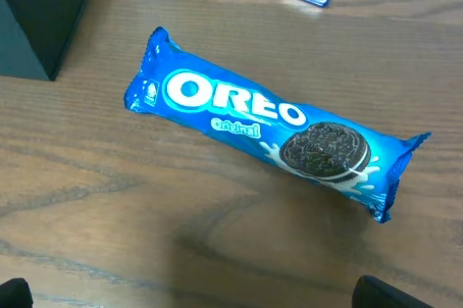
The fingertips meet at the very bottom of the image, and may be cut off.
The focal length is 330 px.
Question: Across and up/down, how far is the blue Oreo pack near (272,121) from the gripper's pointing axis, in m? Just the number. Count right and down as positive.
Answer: (+0.049, -0.023)

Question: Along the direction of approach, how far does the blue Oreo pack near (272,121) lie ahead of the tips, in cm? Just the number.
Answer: 11.7

